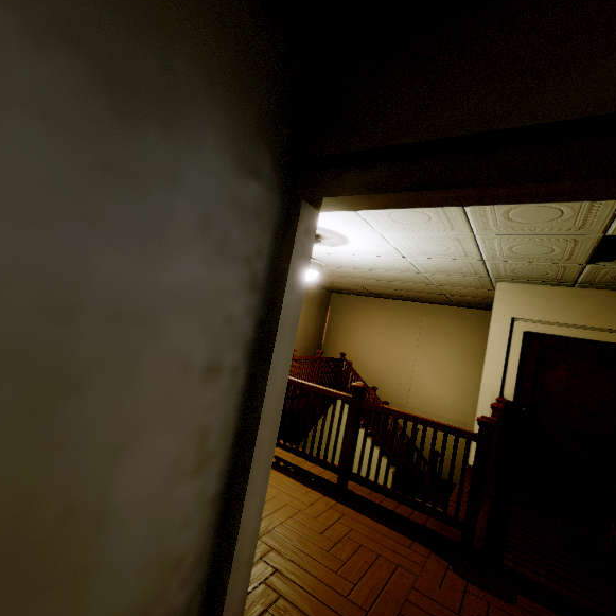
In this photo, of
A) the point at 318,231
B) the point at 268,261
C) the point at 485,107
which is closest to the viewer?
the point at 485,107

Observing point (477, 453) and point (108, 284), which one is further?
point (477, 453)

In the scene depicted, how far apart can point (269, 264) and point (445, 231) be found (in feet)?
8.80

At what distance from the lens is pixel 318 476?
3.69 meters

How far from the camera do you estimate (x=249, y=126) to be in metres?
1.26

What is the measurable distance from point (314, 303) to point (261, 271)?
28.6 ft

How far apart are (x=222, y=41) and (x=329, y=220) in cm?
277

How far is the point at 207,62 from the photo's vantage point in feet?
3.53

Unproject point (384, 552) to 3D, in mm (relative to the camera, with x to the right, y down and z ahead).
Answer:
(572, 1852, 2591)

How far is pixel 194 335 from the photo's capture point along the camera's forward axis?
3.85 feet

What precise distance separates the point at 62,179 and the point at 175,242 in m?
0.33

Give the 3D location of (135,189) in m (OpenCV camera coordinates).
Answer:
(-0.49, -0.33, 0.94)

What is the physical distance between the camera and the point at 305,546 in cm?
248

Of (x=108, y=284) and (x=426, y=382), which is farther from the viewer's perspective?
(x=426, y=382)

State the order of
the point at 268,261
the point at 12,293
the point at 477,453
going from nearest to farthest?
the point at 12,293, the point at 268,261, the point at 477,453

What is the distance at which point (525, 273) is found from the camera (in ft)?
14.9

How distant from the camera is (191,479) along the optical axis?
124cm

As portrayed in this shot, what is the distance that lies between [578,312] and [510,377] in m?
1.25

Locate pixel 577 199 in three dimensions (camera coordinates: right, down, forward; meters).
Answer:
(0.83, -0.34, 1.07)

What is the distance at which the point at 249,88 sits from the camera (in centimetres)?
124

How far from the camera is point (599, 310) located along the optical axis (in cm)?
463

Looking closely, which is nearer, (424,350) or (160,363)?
(160,363)

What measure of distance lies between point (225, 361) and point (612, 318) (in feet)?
17.7
